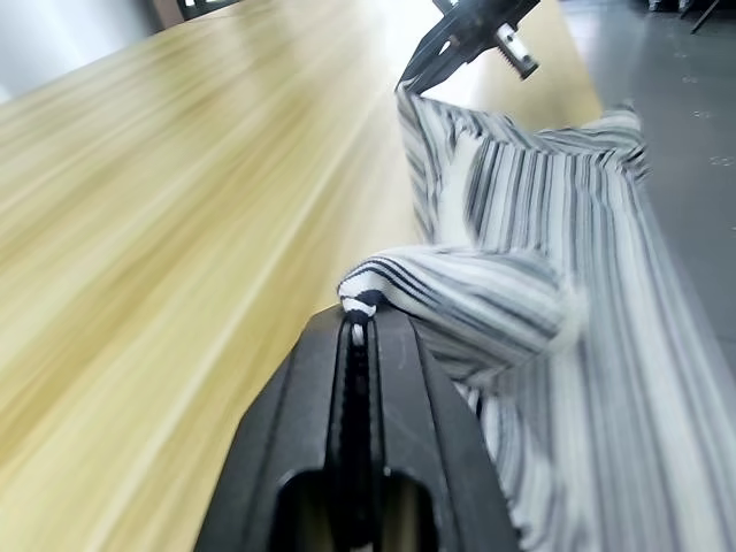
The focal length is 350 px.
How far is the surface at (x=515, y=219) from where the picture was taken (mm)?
209 mm.
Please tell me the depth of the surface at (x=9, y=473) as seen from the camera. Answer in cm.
17.6 cm.
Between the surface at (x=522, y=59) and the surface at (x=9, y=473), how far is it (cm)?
42.7 cm.
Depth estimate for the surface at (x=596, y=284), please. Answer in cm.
17.7 cm.
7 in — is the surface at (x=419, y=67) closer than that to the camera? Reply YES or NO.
NO.
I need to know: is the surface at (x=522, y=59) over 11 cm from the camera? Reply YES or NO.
YES.
